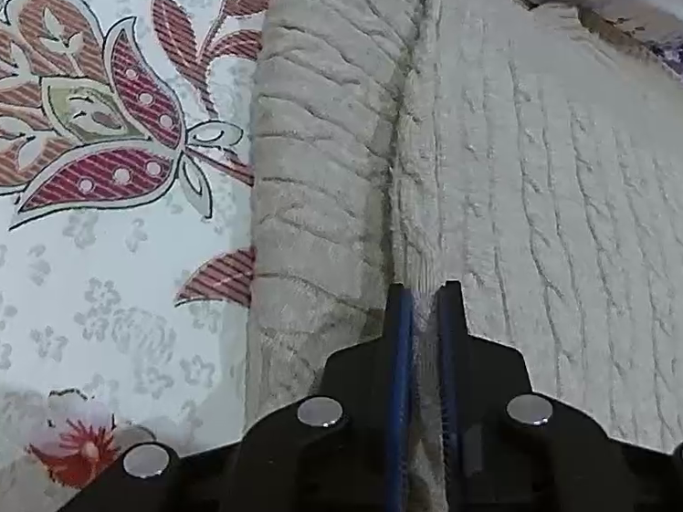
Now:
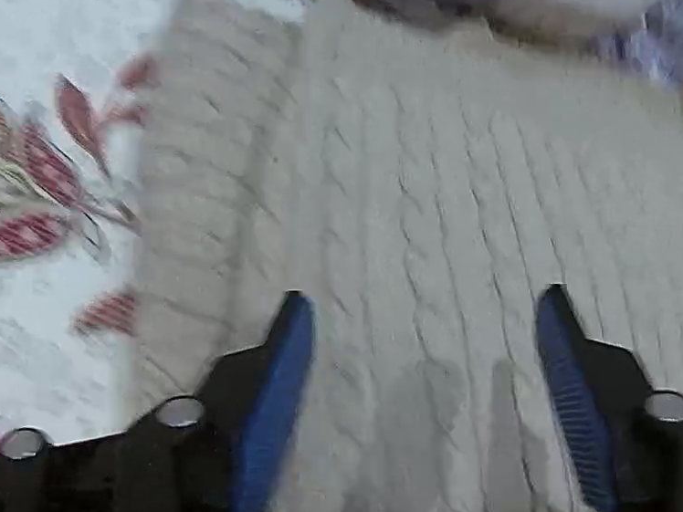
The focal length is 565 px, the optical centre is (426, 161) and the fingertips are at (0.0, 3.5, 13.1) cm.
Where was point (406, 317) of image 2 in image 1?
[538, 301]
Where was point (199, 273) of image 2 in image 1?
[330, 245]
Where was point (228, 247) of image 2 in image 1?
[362, 219]
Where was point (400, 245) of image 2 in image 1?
[526, 227]
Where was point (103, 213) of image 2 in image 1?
[209, 158]
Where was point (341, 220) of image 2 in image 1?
[478, 195]
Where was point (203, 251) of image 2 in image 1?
[333, 220]
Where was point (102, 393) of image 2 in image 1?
[213, 375]
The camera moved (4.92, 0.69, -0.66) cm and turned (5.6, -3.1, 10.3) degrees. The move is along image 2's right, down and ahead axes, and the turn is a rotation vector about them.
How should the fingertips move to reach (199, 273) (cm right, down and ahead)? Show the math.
In image 1: (330, 245)
Lens distortion: too large to triangulate
Depth by eye ≈ 14.0 cm
Right of the camera ≈ -6.0 cm
Down from the camera ≈ 3.0 cm
Offset = (right, down, depth) - fingertips = (-6.0, 3.0, 14.0) - (0.0, 3.5, 13.1) = (-6.0, -0.5, 0.9) cm
Would the fingertips close on that exact spot? no
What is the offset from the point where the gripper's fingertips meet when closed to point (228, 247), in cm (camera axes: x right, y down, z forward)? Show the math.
In image 1: (362, 219)
Lens distortion: small
Corrected for the turn = (362, 219) rotated by (-5.6, 3.1, -10.3) degrees = (408, 283)
Disparity in x = 408 - 228 = 180 px
Pixels from centre = 408 - 426 = -18 px
Depth = (focal length * move right - pixels from centre * move ahead) / disparity = (565 * 4.92 - (-18) * (-0.66)) / 180 = (2779.8 - 11.88) / 180 = 2767.92 / 180 = 15.4 cm
Right of the camera ≈ -5.7 cm
Down from the camera ≈ 2.5 cm
Offset = (right, down, depth) - fingertips = (-5.7, 2.5, 15.4) - (0.0, 3.5, 13.1) = (-5.7, -1.0, 2.3) cm
Would the fingertips close on that exact spot? no
